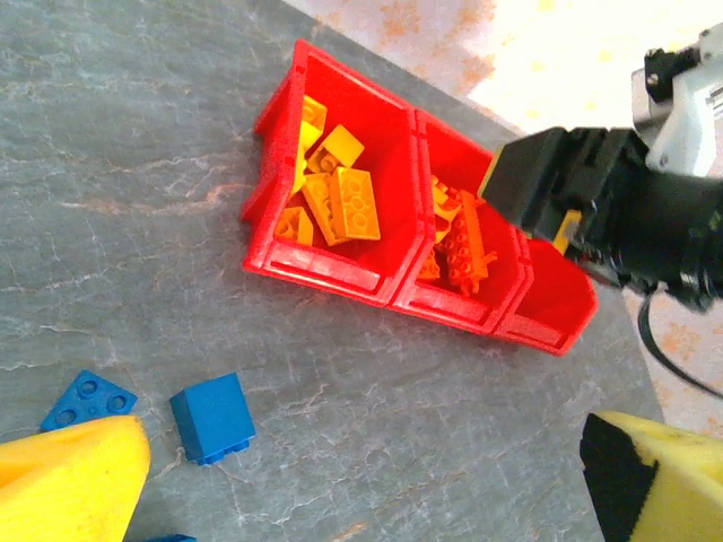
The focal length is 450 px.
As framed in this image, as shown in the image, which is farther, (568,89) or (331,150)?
(568,89)

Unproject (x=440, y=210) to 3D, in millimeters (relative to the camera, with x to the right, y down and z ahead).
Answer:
(79, -58, 416)

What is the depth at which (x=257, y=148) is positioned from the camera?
0.380 meters

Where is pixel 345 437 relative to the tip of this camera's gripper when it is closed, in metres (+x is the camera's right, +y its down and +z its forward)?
(-0.009, 0.085, 0.228)

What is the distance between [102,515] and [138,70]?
34.8cm

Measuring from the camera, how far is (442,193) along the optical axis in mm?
404

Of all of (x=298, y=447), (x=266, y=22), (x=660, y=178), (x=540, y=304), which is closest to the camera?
(x=660, y=178)

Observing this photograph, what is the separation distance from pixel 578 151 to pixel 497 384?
26.9 cm

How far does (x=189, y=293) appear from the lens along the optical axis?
0.974ft

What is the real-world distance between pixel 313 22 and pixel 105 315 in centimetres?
40.5

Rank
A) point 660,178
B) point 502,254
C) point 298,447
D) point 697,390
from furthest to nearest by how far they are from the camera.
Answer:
point 697,390 > point 502,254 > point 298,447 > point 660,178

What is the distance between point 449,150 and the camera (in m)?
0.433

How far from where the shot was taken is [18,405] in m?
0.223

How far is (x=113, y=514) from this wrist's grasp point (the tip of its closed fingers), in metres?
0.051

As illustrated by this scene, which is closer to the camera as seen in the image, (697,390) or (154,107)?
(154,107)

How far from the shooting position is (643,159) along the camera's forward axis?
227 mm

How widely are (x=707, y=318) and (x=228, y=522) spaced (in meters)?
0.704

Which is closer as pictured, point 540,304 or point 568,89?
point 540,304

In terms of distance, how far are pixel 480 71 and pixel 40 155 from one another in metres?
0.559

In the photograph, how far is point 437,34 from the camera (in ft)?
1.874

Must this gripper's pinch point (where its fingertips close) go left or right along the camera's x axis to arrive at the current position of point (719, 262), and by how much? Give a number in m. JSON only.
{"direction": "right", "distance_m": 0.160}

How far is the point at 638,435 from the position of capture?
0.073m

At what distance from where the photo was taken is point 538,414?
46.0 centimetres

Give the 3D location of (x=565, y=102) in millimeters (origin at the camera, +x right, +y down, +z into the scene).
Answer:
(330, -268, 695)

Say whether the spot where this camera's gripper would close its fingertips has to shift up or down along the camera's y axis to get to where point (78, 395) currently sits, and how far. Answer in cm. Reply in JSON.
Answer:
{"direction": "down", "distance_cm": 2.8}

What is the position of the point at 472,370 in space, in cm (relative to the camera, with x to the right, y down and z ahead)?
(11.3, 9.5, 42.8)

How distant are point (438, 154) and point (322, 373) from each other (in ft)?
0.790
